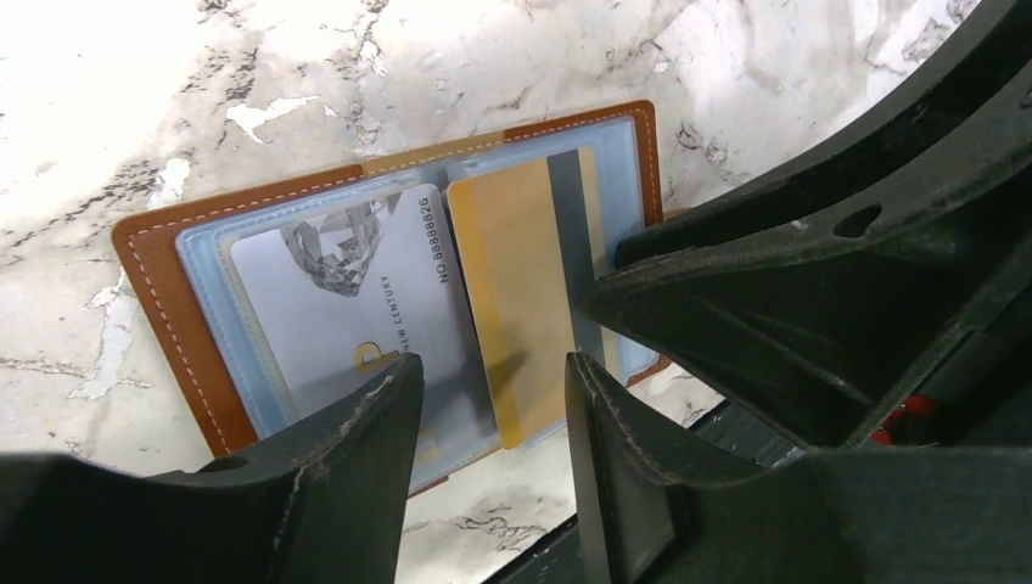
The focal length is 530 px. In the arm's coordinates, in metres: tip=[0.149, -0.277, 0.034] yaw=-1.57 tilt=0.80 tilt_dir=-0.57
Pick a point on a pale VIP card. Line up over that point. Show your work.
Pale VIP card: at (349, 274)
Where the gripper would land: (469, 347)
Gap right in the image ≈ -0.034 m
Gap up in the image ≈ 0.026 m
Image right, in the arm's axes = (cos(yaw), sin(yaw)) = (cos(-1.57), sin(-1.57)) = (0.001, -1.000)
Image up, in the arm's axes = (-sin(yaw), cos(yaw)) = (1.000, 0.001)
Move = gap right · image right + gap up · image up = -0.034 · (0.001, -1.000) + 0.026 · (1.000, 0.001) = (0.026, 0.034) m
Goal = tip + move = (0.149, -0.277) + (0.026, 0.034) = (0.175, -0.243) m
Length of the move = √(0.026² + 0.034²) = 0.043 m
Already lined up (within 0.02 m)? 0.043 ≥ 0.02, so no
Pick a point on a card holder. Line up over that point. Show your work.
Card holder: at (169, 240)
Where the gripper would land: (469, 347)
Gap right in the image ≈ -0.074 m
Gap up in the image ≈ 0.037 m
Image right, in the arm's axes = (cos(yaw), sin(yaw)) = (cos(-1.57), sin(-1.57)) = (0.001, -1.000)
Image up, in the arm's axes = (-sin(yaw), cos(yaw)) = (1.000, 0.001)
Move = gap right · image right + gap up · image up = -0.074 · (0.001, -1.000) + 0.037 · (1.000, 0.001) = (0.037, 0.074) m
Goal = tip + move = (0.149, -0.277) + (0.037, 0.074) = (0.186, -0.203) m
Length of the move = √(0.037² + 0.074²) = 0.083 m
Already lined up (within 0.02 m)? 0.083 ≥ 0.02, so no
